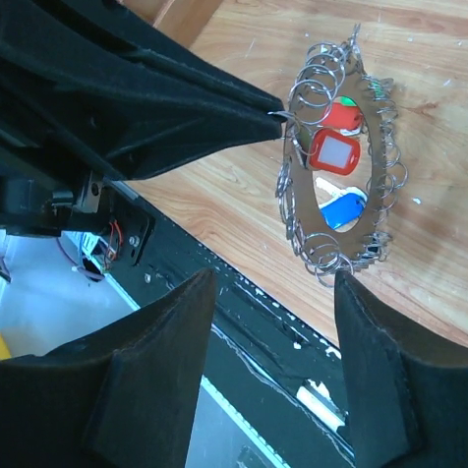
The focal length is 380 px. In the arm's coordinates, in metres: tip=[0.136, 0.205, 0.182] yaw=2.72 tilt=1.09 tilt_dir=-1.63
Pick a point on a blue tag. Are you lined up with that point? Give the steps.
Blue tag: pixel (341, 206)
Where the gripper would land, going straight down: (409, 275)
Gap right in the image ≈ -0.054 m
Gap up in the image ≈ 0.057 m
Image right, in the arm's axes = (cos(yaw), sin(yaw)) = (cos(2.72), sin(2.72)) = (-0.912, 0.409)
Image up, in the arm's axes = (-sin(yaw), cos(yaw)) = (-0.409, -0.912)
Move = gap right × image right + gap up × image up = -0.054 × (-0.912, 0.409) + 0.057 × (-0.409, -0.912) = (0.026, -0.074) m
Target = tip + move = (0.136, 0.205) + (0.026, -0.074) = (0.162, 0.131) m
Length of the move = √(0.026² + (-0.074)²) = 0.078 m
Lined up (within 0.02 m)? 0.078 ≥ 0.02, so no
